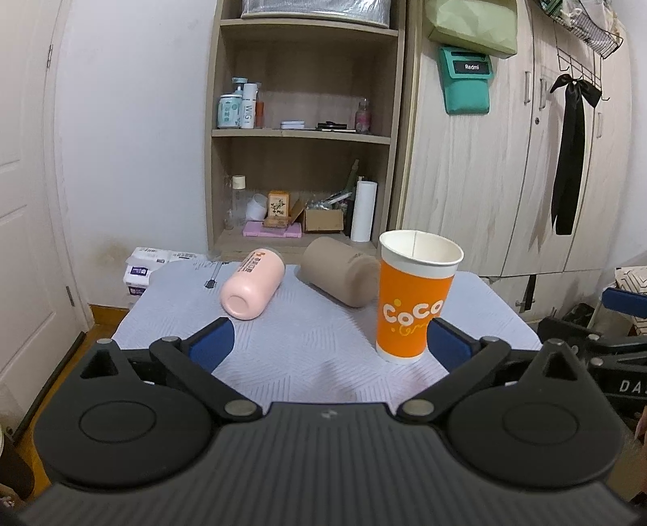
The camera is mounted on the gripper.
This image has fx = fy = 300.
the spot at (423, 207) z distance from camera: 739 mm.
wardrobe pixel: (506, 162)
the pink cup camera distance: 354 mm.
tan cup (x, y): (342, 271)
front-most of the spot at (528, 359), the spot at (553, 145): The spot at (528, 359).
